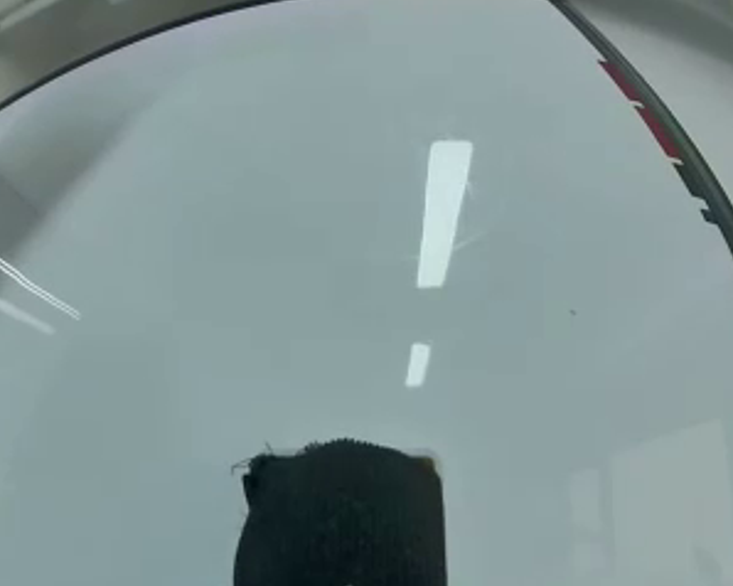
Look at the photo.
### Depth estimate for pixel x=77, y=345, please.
~62.9 centimeters

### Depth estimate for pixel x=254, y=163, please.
~80.1 centimeters

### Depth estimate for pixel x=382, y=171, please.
~77.6 centimeters

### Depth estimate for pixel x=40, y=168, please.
~90.1 centimeters

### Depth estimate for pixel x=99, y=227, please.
~76.3 centimeters

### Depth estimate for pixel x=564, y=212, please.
~73.6 centimeters

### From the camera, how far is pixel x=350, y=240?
~70.1 centimeters

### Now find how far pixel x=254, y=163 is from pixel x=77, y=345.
~52.6 centimeters

